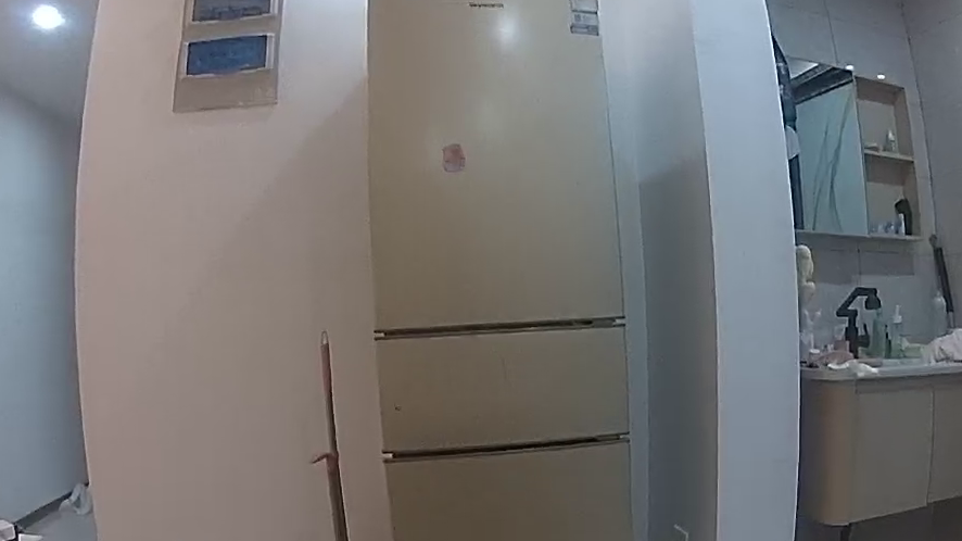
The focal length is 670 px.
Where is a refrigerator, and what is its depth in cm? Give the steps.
Position in the image: (490, 147)
Endpoints: (374, 282), (620, 270)
Span in the image = √((620 - 374)² + (282 - 270)²) = 246 px
Actual span ≈ 51.2 cm
Distance from the camera = focal length · actual span / span in the image = 670 · 51.2 / 246 = 139.4 cm
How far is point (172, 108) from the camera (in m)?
1.66
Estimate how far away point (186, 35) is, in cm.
165.3
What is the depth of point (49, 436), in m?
3.15
